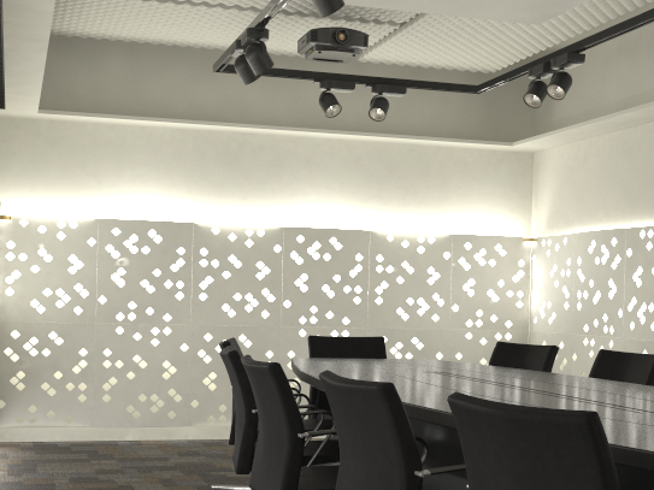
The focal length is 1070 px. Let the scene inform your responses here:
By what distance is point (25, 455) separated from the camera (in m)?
6.05

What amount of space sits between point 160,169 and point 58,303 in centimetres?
108

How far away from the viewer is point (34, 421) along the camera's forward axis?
21.7ft

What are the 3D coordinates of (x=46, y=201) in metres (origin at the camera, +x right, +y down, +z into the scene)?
(-1.76, -0.27, 6.71)

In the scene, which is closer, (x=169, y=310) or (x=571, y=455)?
(x=571, y=455)

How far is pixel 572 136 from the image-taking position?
691 cm

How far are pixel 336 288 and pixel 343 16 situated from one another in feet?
6.17

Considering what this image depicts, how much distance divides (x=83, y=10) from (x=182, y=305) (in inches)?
75.6

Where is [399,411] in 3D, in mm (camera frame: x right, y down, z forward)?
(171, 392, 2503)

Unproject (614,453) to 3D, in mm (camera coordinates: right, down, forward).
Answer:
(608, 440, 2240)

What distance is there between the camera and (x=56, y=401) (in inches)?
258

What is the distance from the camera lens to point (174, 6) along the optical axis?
5826 mm

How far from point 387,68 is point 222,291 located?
193 cm

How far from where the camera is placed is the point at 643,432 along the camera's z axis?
8.09ft

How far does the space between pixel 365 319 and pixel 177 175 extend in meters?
1.56

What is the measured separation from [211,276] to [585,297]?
241 cm

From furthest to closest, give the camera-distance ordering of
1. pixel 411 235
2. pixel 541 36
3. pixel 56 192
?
pixel 411 235 → pixel 56 192 → pixel 541 36

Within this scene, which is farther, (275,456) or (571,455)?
(275,456)

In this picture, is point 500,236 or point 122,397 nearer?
point 122,397

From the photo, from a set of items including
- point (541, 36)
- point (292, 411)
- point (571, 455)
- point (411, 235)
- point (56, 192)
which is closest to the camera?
point (571, 455)

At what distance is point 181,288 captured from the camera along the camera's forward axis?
679 centimetres

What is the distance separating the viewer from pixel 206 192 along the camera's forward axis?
7003 millimetres

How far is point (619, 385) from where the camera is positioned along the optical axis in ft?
12.8
